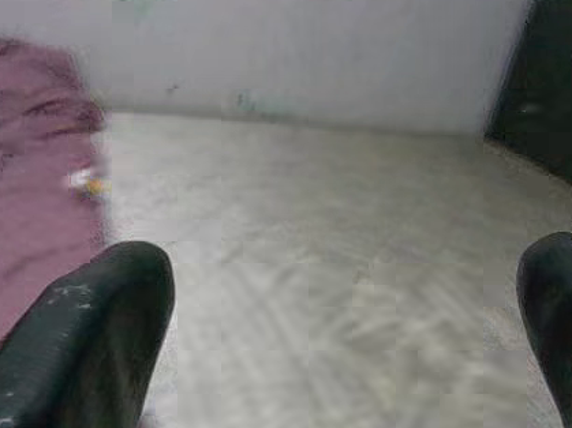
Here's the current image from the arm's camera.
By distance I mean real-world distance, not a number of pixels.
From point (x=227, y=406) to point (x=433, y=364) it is 28.0 centimetres.
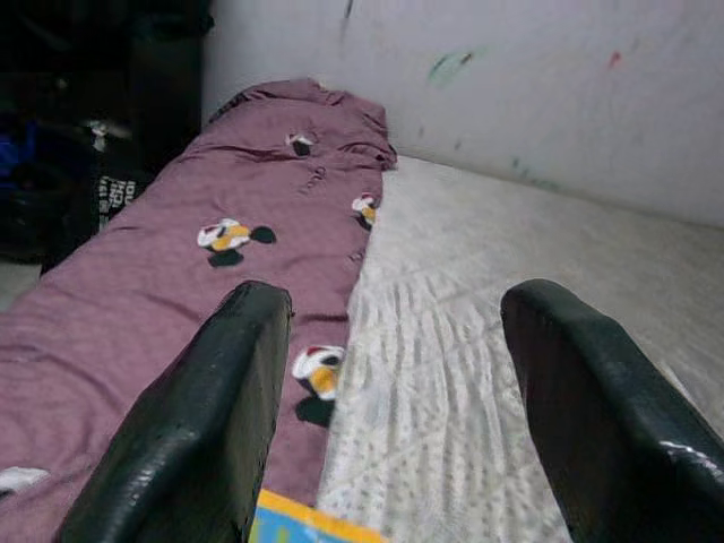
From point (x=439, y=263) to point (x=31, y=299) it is 65.5 centimetres.
